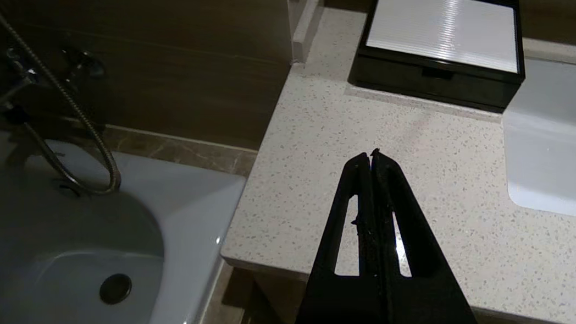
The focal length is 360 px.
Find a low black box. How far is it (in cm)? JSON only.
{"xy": [439, 62], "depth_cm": 45.8}
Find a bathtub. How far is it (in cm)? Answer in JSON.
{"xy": [71, 245], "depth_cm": 96.8}
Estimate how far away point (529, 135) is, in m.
0.673
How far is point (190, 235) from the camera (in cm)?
63.7
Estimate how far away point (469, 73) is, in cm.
46.2
